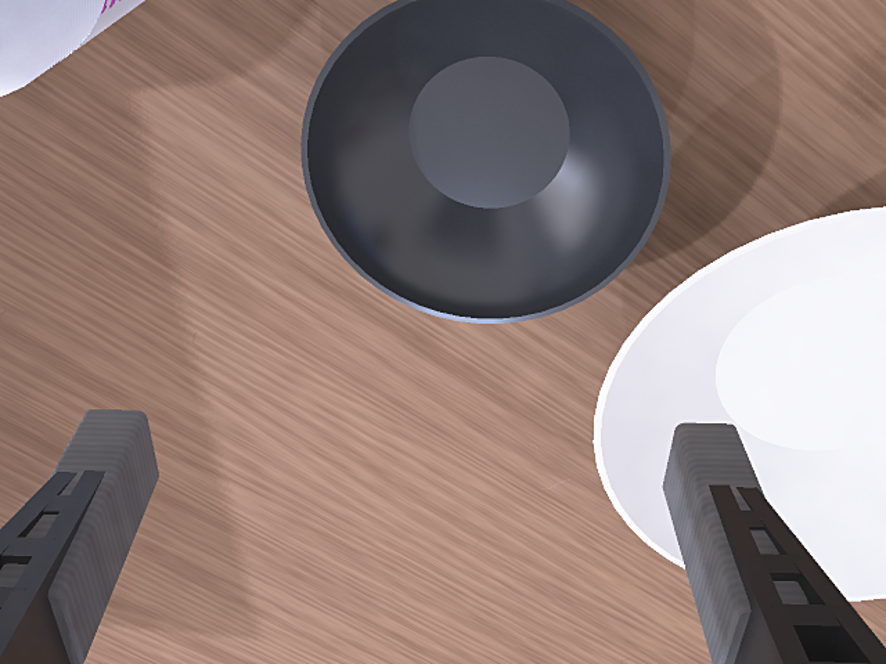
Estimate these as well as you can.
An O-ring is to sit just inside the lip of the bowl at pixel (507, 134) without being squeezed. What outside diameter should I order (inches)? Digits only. 3.6
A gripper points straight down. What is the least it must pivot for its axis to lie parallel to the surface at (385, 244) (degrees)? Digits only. 43
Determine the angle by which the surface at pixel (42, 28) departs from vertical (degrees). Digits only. 28
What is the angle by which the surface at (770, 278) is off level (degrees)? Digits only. 38
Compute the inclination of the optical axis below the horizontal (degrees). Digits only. 54
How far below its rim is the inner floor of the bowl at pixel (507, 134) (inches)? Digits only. 0.9
